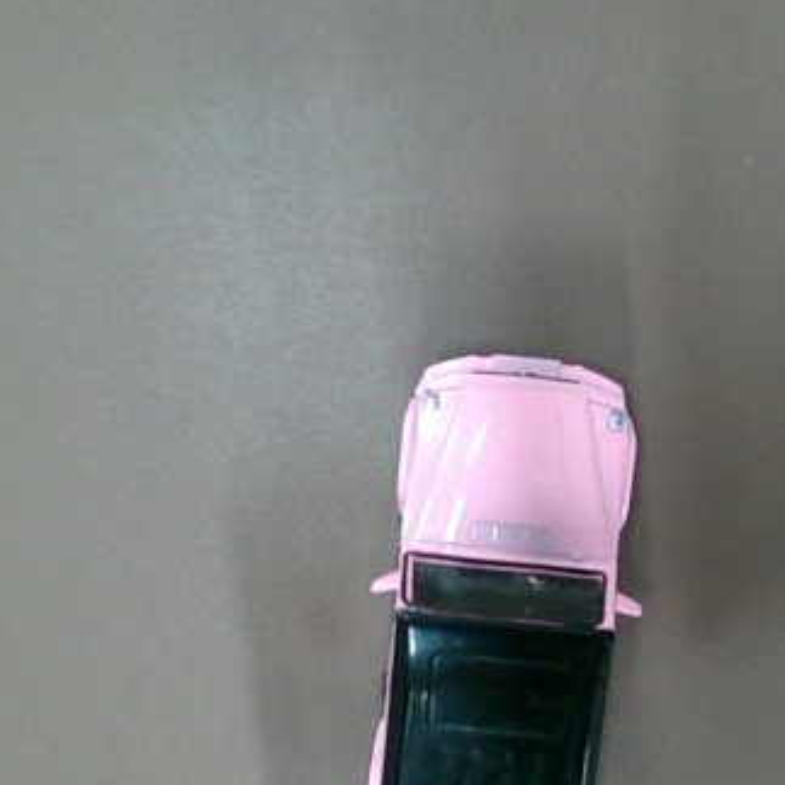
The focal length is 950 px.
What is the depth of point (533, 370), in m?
0.20
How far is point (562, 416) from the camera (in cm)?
19.8
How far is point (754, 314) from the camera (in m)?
0.22
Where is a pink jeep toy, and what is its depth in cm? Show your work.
Position in the image: (521, 445)
Edges: (393, 652), (609, 657)
Apparent size = √((609 - 393)² + (657 - 652)²) = 216 px
Actual size ≈ 4.3 cm
Distance from the camera = focal length × actual size / apparent size = 950 × 4.3 / 216 = 18.9 cm
